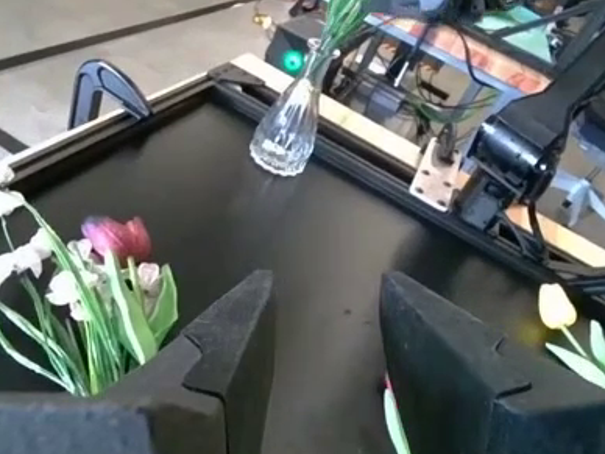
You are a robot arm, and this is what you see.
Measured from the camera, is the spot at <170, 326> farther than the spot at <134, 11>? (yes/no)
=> No
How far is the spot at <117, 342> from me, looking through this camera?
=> Around 12.4 inches
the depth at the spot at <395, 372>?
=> Around 3.8 inches
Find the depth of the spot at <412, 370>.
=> Around 3.4 inches
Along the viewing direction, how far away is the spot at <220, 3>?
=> Around 141.4 inches
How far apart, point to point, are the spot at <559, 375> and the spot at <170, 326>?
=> Around 12.5 inches
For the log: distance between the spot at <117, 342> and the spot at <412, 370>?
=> Around 10.6 inches
